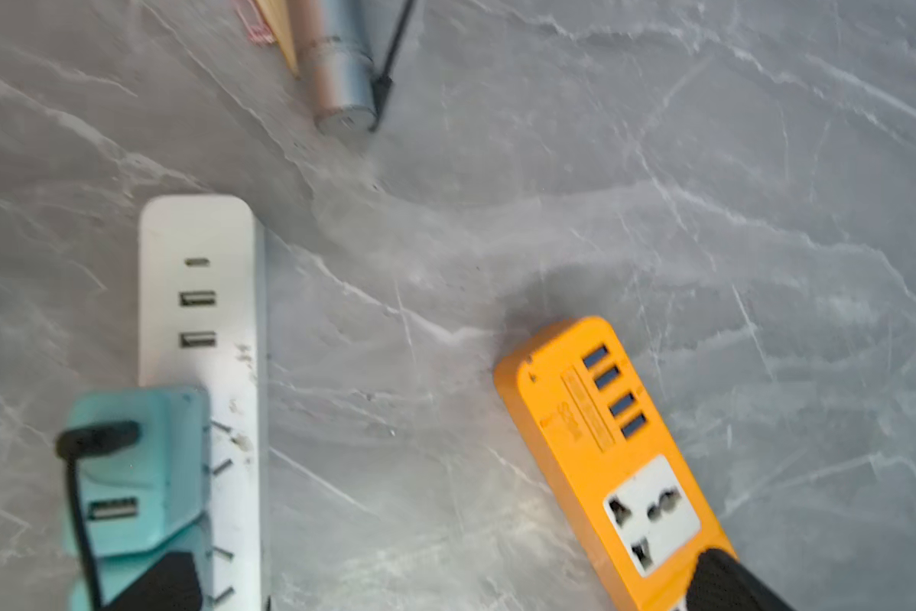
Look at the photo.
(1) In the approach direction, what's the distance between the fingertips and the long white power strip @ <199, 328> in centimeters? Return JSON.
Solution: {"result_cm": 9.9}
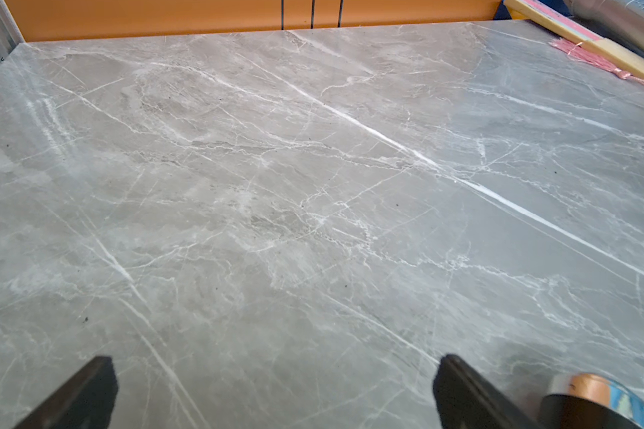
(2) In the approach direction, what's the distance between the fingertips and the folded fan @ <608, 50> in centimeters? Return JSON.
Solution: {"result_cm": 28.4}
